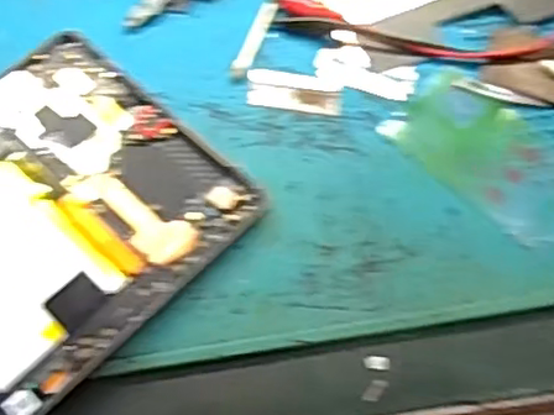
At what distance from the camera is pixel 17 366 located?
0.26 metres

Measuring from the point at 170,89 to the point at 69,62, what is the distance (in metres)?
0.05

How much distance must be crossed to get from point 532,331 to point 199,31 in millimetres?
194

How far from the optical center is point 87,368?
0.880ft

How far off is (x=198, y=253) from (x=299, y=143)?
0.07 m

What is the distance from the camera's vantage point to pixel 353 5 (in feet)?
1.22

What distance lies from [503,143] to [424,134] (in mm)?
35

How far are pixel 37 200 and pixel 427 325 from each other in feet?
0.54

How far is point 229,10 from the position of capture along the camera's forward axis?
0.36 meters

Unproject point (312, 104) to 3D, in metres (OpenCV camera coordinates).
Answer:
(0.014, -0.047, 0.347)

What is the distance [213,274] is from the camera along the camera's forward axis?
0.30 m

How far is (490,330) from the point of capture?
1.027 feet

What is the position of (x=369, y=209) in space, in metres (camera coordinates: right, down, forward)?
(0.037, 0.001, 0.327)

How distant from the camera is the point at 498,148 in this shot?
1.152 feet

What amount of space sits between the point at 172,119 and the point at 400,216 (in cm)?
10.6

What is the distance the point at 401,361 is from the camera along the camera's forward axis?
0.989 feet

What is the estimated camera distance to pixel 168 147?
12.81 inches

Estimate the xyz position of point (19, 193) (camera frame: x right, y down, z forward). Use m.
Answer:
(-0.107, -0.006, 0.296)
